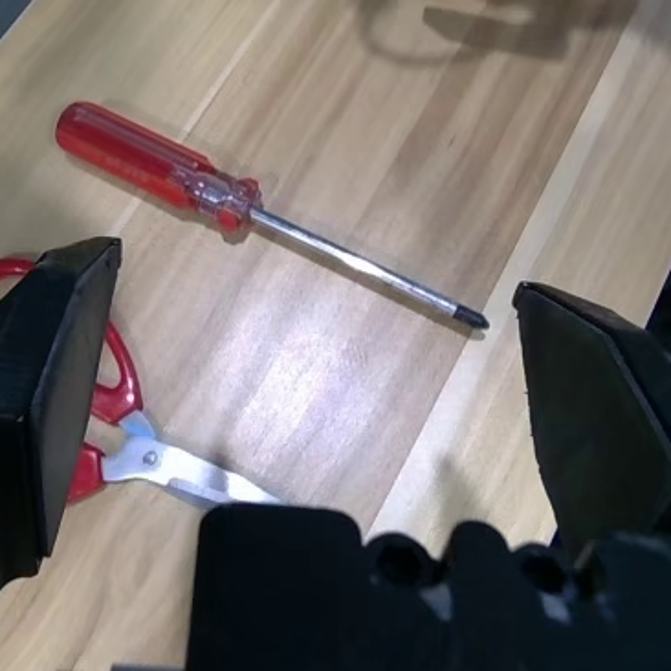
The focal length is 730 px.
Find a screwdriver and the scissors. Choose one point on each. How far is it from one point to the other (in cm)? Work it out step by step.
Screwdriver: at (131, 153), depth ≈ 27.9 cm
Scissors: at (143, 457), depth ≈ 25.4 cm
Offset across the image ≈ 11.1 cm
Depth offset = 27.9 − 25.4 = 2.5 cm
Total distance = √(offset across the image² + depth offset²) = √(11.1² + 2.5²) = 11.4 cm
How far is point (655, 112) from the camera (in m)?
0.27
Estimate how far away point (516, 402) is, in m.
0.24
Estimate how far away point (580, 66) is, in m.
0.28
